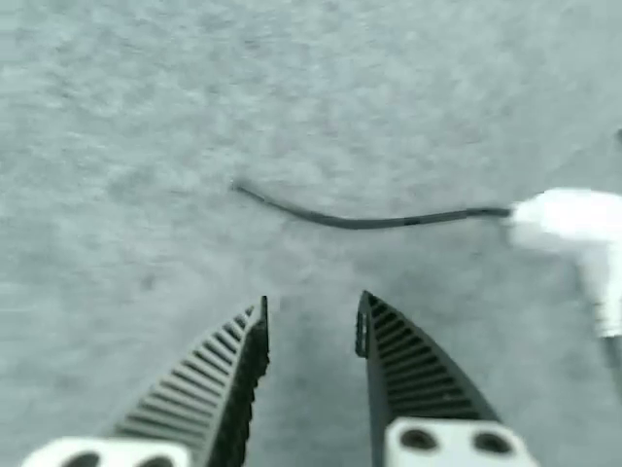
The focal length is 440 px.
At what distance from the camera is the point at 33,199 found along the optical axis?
6.69 inches

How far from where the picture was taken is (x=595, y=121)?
242 mm

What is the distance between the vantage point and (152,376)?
6.14 inches

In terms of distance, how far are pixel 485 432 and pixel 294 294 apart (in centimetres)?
10.8

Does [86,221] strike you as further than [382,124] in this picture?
No

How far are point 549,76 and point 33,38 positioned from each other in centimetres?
26.3

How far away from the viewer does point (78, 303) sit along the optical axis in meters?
0.160

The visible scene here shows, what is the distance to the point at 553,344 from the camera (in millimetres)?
190

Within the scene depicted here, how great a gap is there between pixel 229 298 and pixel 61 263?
6.3cm

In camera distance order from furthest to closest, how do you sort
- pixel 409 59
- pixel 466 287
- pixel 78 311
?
pixel 409 59 > pixel 466 287 > pixel 78 311

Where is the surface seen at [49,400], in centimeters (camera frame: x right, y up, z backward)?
(-8.7, -5.6, -14.7)

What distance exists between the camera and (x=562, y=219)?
0.183 m

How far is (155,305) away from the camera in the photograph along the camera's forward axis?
0.539 ft

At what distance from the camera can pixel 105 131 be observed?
18.5 centimetres

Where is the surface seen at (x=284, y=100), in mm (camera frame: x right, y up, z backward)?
(-12, 63, -208)

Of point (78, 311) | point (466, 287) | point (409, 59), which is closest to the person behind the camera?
point (78, 311)

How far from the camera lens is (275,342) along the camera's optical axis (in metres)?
0.168

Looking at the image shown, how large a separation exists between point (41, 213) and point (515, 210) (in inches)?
7.74

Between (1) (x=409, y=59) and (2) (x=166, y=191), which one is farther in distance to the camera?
(1) (x=409, y=59)

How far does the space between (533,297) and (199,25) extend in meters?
0.201

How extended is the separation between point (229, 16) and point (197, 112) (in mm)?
60

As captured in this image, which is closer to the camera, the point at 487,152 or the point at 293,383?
the point at 293,383

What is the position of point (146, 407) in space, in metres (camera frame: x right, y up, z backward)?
(-0.031, -0.033, -0.084)
